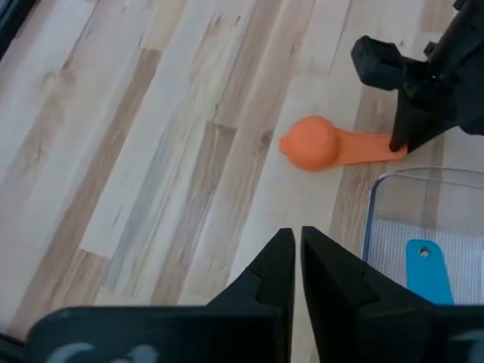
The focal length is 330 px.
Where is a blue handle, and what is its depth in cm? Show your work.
Pixel: (427, 271)
Endpoints: (406, 272), (446, 271)
Size in the image = √((446 − 406)² + (272 − 271)²) = 40 px
True size ≈ 3.4 cm
Depth = focal length × true size / size in the image = 330 × 3.4 / 40 = 28.1 cm
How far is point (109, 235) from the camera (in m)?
0.369
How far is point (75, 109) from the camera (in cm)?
42.1
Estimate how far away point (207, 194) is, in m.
0.373
